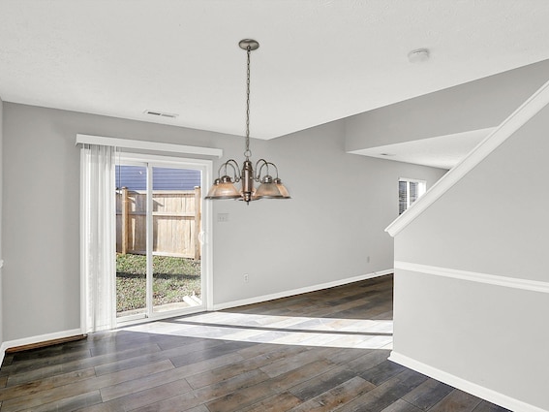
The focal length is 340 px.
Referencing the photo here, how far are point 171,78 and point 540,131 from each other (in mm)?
2747

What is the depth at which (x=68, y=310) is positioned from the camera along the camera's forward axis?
3.69 m

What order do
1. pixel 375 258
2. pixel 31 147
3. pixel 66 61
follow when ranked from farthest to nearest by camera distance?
pixel 375 258 → pixel 31 147 → pixel 66 61

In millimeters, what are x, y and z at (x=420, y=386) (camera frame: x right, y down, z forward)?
(1193, 1469, 2717)

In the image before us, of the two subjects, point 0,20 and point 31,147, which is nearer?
point 0,20

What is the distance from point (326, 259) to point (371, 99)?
3307 mm

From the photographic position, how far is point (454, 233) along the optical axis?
2.74m

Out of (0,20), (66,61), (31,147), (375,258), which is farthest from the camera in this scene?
(375,258)

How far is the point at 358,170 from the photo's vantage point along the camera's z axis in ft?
21.1

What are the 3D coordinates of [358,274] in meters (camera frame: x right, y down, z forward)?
(1.63, 1.33, 6.45)

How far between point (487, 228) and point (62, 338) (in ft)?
13.9

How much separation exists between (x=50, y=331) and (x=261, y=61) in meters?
3.50

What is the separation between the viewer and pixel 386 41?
7.01 ft

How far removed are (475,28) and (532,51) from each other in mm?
644

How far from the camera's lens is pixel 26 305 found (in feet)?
11.4

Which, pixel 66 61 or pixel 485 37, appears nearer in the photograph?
pixel 485 37

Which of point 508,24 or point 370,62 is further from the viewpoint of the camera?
point 370,62

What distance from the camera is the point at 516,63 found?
2.46m

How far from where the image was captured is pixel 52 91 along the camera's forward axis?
10.1 ft

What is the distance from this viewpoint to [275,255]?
17.3 ft

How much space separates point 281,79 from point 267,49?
549 mm

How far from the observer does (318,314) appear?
4.49 m

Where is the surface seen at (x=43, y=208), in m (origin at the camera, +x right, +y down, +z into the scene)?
(-2.43, 0.03, 3.57)
